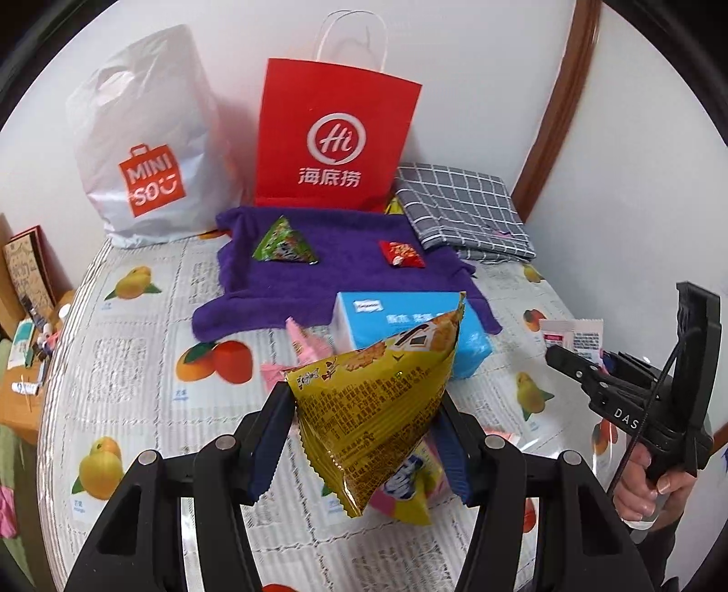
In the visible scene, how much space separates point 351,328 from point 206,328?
0.495 ft

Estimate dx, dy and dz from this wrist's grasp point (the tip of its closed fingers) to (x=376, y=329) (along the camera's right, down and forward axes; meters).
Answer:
(0.016, -0.023, 0.120)

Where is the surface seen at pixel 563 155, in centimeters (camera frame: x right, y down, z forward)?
(55.4, -43.5, 50.9)

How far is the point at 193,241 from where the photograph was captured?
0.36 meters

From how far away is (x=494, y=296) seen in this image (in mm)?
436

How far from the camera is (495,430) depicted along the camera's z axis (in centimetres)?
26.6

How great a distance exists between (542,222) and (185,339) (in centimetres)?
85.6

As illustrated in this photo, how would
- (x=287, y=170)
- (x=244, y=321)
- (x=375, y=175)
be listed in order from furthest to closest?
1. (x=375, y=175)
2. (x=287, y=170)
3. (x=244, y=321)

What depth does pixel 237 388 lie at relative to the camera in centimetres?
24.1

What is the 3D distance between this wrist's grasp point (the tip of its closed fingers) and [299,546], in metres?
0.15

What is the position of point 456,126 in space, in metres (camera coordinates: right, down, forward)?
(0.219, -0.423, 0.493)

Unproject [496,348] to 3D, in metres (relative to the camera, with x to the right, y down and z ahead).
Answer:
(0.192, 0.044, 0.355)

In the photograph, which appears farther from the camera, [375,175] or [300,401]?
[375,175]

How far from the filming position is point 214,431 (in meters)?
0.21

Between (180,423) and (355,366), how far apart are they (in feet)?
0.68

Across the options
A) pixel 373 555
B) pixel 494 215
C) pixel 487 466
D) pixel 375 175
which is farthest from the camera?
pixel 494 215

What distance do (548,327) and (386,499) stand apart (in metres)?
0.18

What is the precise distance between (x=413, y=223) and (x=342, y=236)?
0.12 metres

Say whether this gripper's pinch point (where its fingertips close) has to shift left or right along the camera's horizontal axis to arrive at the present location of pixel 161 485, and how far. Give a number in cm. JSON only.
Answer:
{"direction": "left", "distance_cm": 5.4}

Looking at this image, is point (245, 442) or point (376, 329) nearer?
point (245, 442)

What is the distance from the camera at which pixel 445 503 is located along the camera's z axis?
0.20 metres

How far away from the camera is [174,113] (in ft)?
0.69

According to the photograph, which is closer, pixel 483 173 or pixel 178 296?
pixel 178 296

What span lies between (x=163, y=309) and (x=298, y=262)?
190 mm

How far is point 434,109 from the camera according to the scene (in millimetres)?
453

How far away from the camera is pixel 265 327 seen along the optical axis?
290mm

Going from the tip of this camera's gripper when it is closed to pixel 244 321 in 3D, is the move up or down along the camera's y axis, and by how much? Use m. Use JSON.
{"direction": "up", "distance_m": 0.029}
